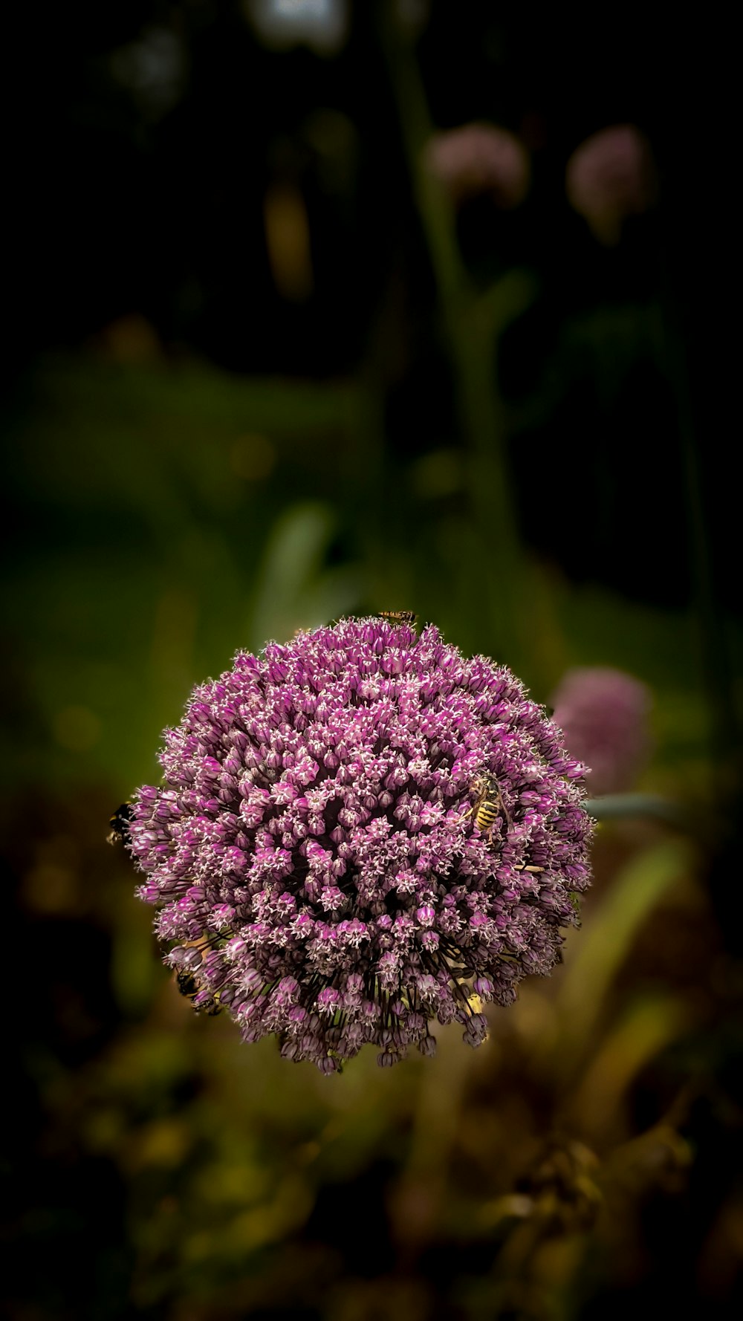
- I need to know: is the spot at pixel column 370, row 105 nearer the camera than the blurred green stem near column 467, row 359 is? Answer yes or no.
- No.
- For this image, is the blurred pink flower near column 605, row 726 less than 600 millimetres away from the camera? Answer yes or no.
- Yes.
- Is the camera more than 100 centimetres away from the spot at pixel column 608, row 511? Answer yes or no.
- No.
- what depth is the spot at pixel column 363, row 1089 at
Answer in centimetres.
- About 42.2 centimetres.
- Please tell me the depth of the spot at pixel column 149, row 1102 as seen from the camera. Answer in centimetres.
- About 42.8 centimetres.
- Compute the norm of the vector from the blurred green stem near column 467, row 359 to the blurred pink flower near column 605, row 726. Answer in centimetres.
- About 18.6 centimetres.
